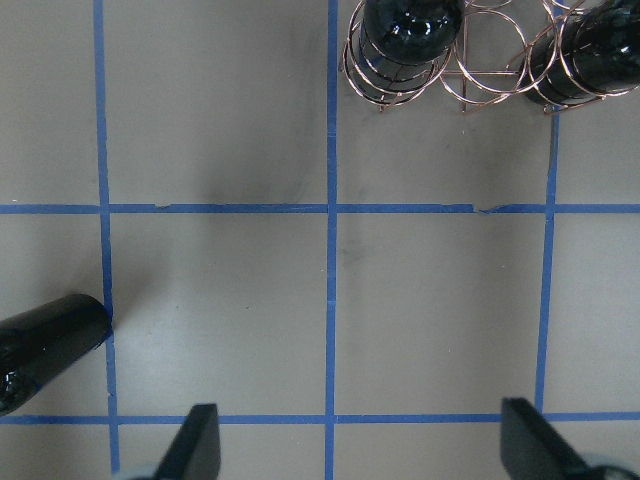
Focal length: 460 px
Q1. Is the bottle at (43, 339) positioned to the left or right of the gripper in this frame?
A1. left

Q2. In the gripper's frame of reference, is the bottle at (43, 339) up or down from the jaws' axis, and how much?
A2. 4.7cm down

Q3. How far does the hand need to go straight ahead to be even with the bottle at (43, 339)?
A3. 22.8cm

